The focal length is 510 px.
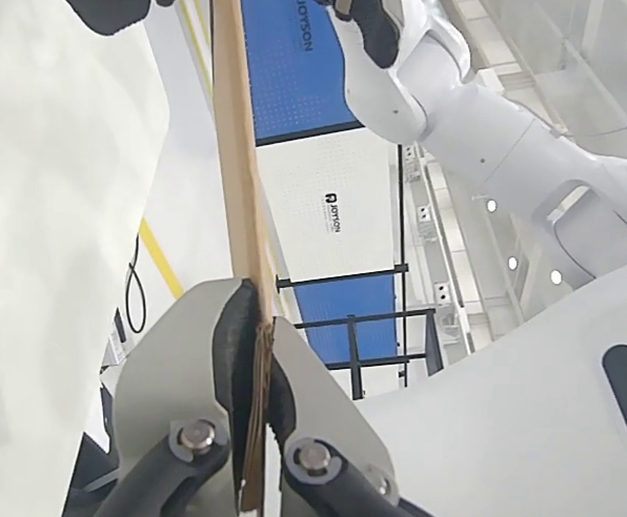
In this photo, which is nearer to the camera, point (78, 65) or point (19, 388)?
point (19, 388)

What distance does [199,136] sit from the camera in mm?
2904

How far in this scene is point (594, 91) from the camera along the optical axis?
5288mm

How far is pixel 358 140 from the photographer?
356.4 centimetres

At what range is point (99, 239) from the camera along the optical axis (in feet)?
1.449

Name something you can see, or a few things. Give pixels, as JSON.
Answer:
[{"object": "cardboard", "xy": [237, 162]}]

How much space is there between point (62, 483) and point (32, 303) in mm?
130

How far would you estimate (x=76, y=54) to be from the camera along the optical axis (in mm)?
444

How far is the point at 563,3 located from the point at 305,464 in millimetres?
6562

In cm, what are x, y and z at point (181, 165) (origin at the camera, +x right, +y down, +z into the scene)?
(-65.1, -45.8, 250.5)

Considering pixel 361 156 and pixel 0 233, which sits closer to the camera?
pixel 0 233

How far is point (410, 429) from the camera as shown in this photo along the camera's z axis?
1.431 feet

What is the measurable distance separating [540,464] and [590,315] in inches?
5.03

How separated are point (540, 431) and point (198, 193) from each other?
8.171 feet

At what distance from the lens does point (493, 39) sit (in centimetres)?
612.8

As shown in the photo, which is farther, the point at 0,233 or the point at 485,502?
the point at 485,502

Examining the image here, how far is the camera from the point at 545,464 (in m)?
0.362

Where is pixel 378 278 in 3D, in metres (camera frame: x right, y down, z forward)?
(0.488, 0.162, 3.930)
